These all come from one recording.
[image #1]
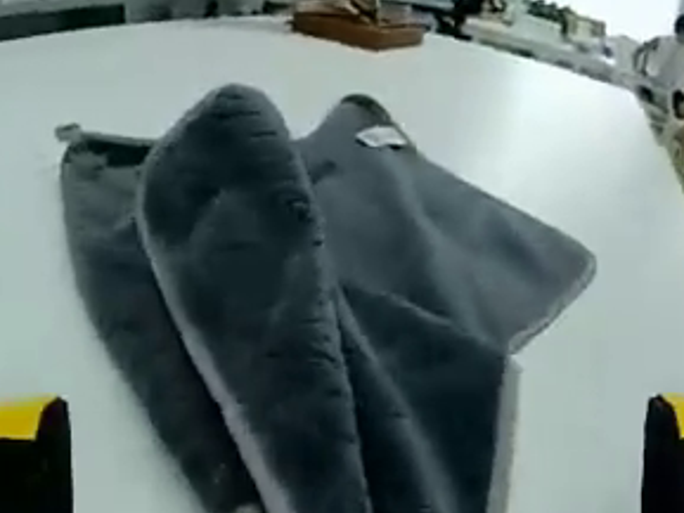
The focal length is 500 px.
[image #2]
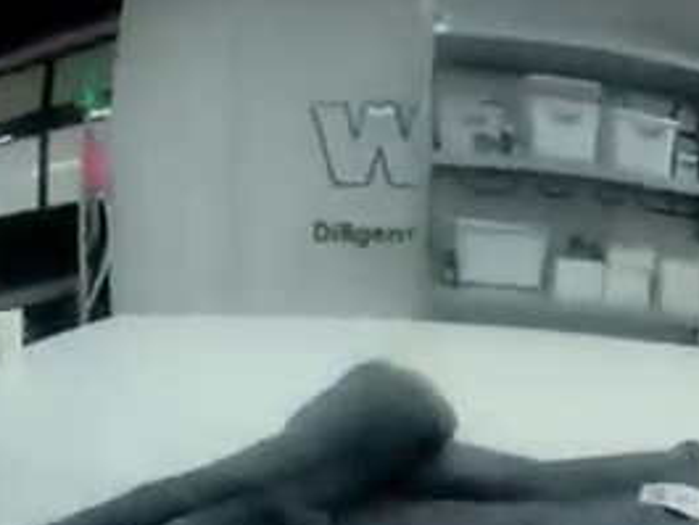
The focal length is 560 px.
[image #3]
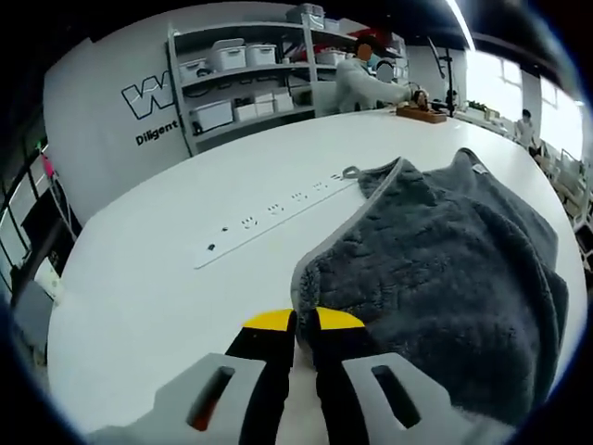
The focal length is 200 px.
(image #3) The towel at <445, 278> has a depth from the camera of 12.1 cm.
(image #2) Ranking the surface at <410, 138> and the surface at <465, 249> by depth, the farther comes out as the surface at <410, 138>.
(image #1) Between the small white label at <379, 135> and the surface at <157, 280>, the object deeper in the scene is the small white label at <379, 135>.
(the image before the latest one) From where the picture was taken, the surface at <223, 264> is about 284.9 cm away.
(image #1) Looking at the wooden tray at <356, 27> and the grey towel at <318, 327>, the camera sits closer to the grey towel.
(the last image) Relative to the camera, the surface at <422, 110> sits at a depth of 84.8 cm.
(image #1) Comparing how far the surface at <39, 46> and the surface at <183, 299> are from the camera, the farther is the surface at <39, 46>.
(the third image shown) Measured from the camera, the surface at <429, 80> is 330.0 cm away.
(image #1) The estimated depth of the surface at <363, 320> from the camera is 25.1 cm.
